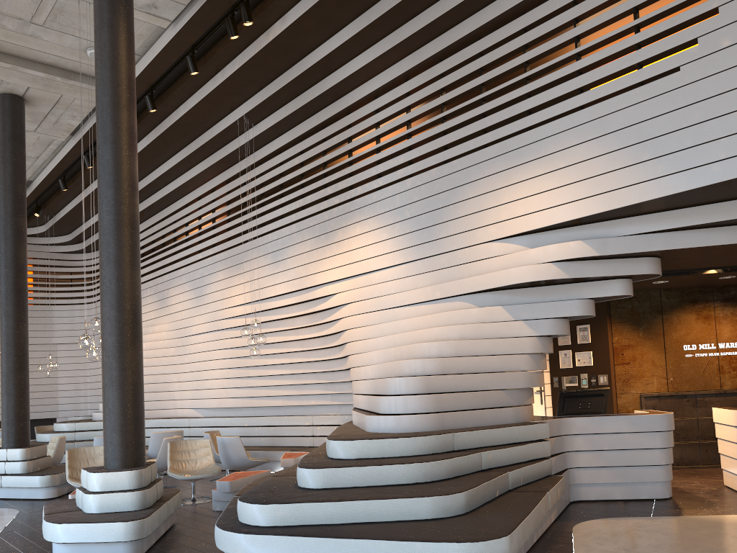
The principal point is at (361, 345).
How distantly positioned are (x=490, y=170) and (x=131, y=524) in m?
5.05

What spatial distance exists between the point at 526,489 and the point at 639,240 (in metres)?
2.65

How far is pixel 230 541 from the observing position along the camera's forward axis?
15.0 ft

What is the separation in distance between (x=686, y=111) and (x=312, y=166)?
554 centimetres

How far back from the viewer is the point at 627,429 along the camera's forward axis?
6.79 m

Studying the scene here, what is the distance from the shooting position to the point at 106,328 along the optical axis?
595 cm

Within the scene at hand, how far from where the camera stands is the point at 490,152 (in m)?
6.96

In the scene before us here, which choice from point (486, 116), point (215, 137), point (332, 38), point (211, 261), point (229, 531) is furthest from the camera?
point (211, 261)

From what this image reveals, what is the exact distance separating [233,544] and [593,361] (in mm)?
6381

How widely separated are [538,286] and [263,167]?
18.8 ft

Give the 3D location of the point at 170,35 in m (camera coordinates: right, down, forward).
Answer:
(-2.45, -3.99, 8.18)

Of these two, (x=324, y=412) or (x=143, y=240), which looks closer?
(x=324, y=412)

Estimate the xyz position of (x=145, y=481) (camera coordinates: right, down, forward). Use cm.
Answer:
(-198, 125, 582)

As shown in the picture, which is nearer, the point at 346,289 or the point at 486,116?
the point at 486,116

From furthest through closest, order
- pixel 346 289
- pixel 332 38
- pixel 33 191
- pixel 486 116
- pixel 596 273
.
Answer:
pixel 33 191, pixel 346 289, pixel 332 38, pixel 486 116, pixel 596 273

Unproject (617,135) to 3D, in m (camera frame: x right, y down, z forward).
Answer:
(2.36, -1.94, 5.85)

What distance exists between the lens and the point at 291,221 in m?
9.91

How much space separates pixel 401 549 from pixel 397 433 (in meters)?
1.87

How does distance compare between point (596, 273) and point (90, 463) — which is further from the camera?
point (90, 463)

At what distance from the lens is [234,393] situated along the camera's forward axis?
37.8 feet

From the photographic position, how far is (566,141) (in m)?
6.25

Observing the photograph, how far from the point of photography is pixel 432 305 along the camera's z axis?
7575mm

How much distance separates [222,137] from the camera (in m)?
10.6
